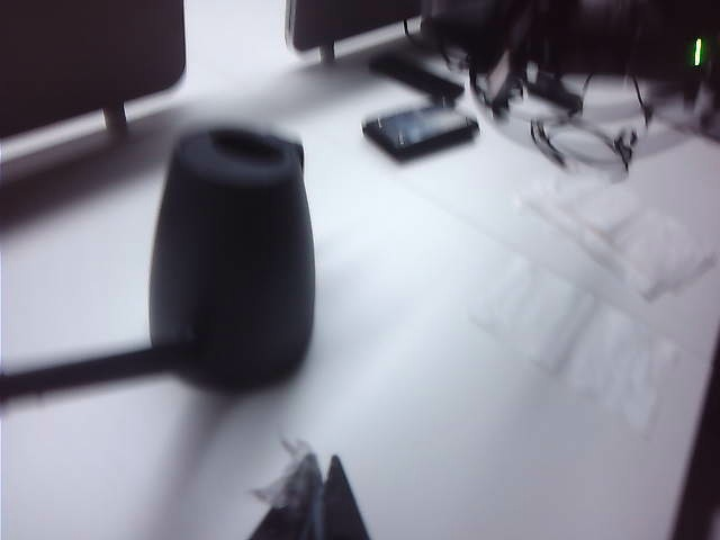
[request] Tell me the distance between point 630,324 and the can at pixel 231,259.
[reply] approx. 43.0 cm
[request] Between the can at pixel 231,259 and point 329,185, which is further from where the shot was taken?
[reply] point 329,185
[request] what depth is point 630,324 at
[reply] approx. 54.9 cm
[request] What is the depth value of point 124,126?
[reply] approx. 63.0 cm
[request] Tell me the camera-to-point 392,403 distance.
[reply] approx. 42.6 cm
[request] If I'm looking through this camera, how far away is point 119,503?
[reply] approx. 33.5 cm
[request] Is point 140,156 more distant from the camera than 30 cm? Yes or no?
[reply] yes
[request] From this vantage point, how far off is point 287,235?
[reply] approx. 35.7 cm
